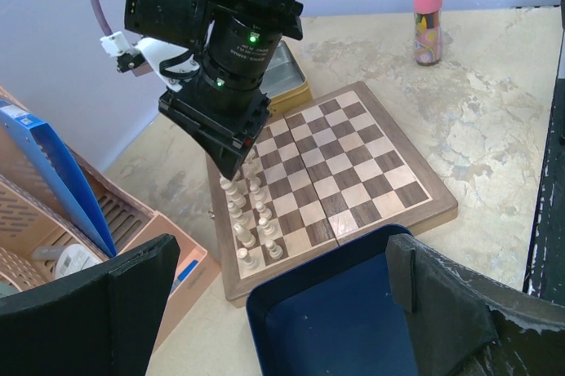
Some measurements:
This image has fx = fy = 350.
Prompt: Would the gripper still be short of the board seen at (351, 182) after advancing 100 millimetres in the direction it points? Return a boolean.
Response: True

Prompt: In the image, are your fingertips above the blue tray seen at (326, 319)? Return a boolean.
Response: True.

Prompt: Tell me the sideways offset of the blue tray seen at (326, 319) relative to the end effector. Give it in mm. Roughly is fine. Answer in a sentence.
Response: With respect to the gripper tips, the lateral displacement of the blue tray seen at (326, 319) is 31 millimetres right.

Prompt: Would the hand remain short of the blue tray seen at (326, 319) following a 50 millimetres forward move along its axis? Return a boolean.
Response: True

